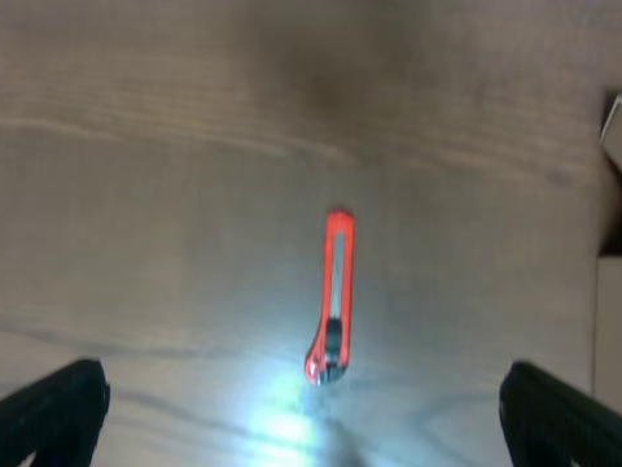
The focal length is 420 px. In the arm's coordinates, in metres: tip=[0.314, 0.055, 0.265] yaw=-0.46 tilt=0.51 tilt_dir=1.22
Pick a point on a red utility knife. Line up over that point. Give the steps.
Red utility knife: pixel (328, 356)
Spot straight below the gripper: (317, 287)
Error right in the image ≈ 0.010 m
Error up in the image ≈ -0.059 m
Image right, in the arm's axes = (cos(yaw), sin(yaw)) = (cos(-0.46), sin(-0.46)) = (0.896, -0.444)
Image up, in the arm's axes = (-sin(yaw), cos(yaw)) = (0.444, 0.896)
Move = error right * image right + error up * image up = 0.010 * (0.896, -0.444) + (-0.059) * (0.444, 0.896) = (-0.017, -0.057) m
Target = tip + move = (0.314, 0.055) + (-0.017, -0.057) = (0.297, -0.002) m
Length of the move = sqrt((-0.017)^2 + (-0.057)^2) = 0.059 m
Lined up before the move (within 0.02 m)? 0.059 >= 0.02, so no
